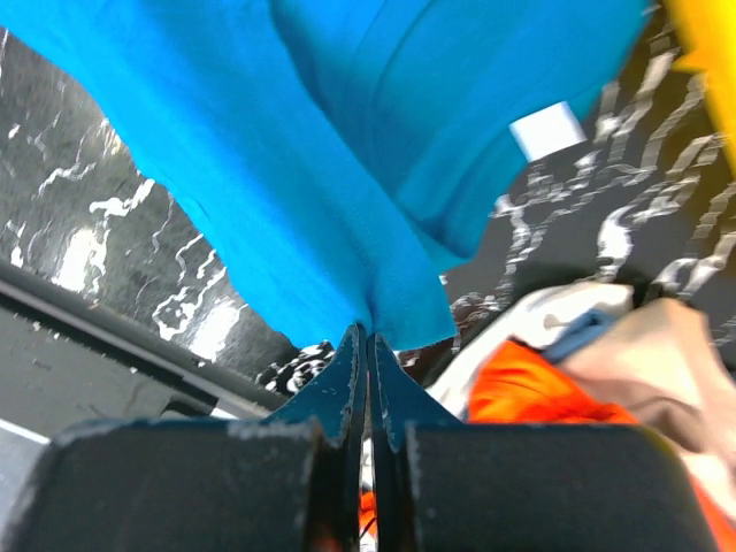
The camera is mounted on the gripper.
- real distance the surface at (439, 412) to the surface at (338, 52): 0.19 m.
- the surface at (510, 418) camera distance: 0.27 m.
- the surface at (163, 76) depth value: 0.17 m.
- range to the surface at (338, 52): 0.22 m.
